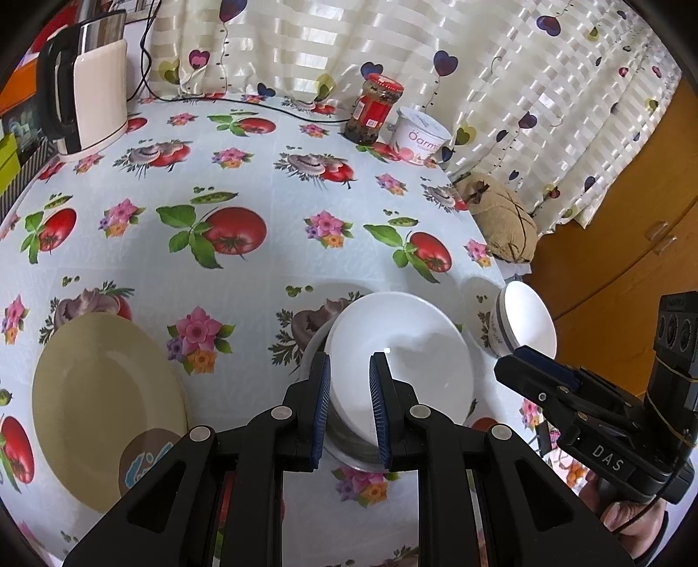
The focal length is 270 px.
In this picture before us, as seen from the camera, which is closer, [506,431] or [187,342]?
[506,431]

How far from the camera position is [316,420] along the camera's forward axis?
78mm

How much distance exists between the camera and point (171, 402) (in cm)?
13.5

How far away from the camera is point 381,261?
0.994 feet

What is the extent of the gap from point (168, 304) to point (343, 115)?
51.8 cm

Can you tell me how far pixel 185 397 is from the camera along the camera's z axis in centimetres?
16.6

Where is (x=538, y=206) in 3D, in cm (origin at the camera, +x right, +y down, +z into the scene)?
(67.5, -30.8, 73.8)

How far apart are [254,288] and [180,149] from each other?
0.258m

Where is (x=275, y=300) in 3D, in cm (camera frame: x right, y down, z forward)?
(-6.4, 0.7, 23.3)

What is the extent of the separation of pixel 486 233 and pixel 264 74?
63.0cm

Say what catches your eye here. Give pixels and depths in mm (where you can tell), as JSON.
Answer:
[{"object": "steel bowl", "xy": [349, 445], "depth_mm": 159}, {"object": "yogurt tub", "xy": [419, 135], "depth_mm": 413}, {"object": "red-lidded jar", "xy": [375, 109], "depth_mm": 376}, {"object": "kettle", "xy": [87, 91]}, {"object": "white bowl", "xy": [401, 344], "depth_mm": 189}, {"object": "cream plate", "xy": [104, 405]}]

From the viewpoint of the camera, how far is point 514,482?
1.75 inches

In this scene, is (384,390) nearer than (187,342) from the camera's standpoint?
Yes

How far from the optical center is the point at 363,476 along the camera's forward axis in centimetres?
18.1

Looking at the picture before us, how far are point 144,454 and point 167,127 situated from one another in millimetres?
456

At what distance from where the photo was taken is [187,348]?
0.184 metres

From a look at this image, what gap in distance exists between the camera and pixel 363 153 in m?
0.427

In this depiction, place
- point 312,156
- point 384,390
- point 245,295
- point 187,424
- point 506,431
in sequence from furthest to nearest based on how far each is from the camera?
1. point 312,156
2. point 245,295
3. point 187,424
4. point 384,390
5. point 506,431
